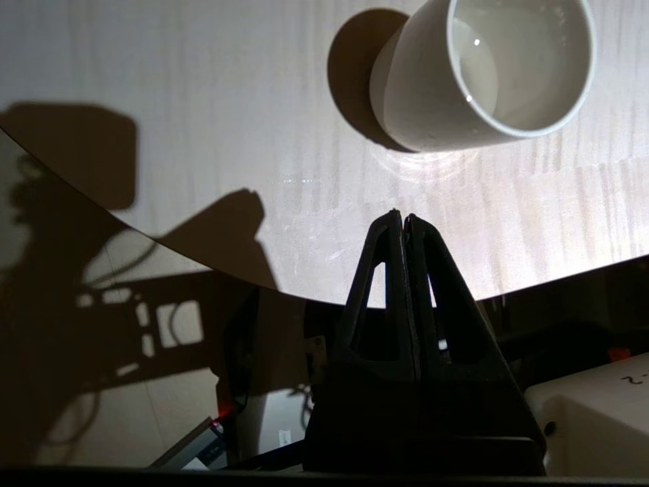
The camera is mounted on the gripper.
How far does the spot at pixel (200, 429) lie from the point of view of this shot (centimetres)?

About 103.6 cm from the camera.

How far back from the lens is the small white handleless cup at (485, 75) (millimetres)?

Somewhere near 243 mm.

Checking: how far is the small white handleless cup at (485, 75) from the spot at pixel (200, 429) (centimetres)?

That's roughly 102.4 cm.

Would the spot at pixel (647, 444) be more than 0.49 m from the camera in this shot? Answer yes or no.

No

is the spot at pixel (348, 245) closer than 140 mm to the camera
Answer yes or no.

No

